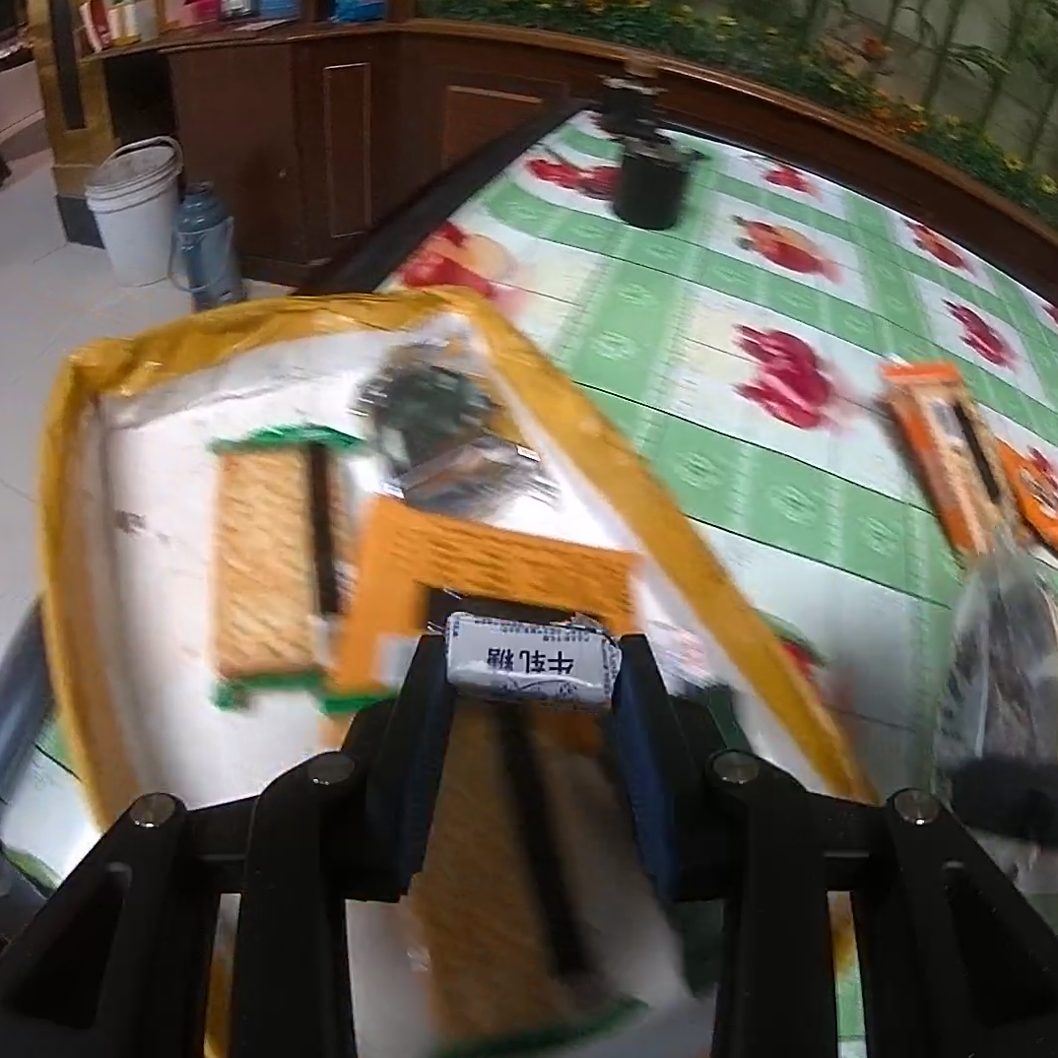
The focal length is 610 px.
**Estimate the physical length of the small white wrapped candy from the picture. Use inches.**
1.3 in end to end.

**Determine whether the dark snack pouch or the small white wrapped candy is closer to the camera.**
The small white wrapped candy is nearer the lens.

**Depth comparison between the bucket and the yellow-rimmed box: which is farther?**
The bucket.

**Give your best guess for how wide the small white wrapped candy is. Use inches.**
Probably around 0.6 in.

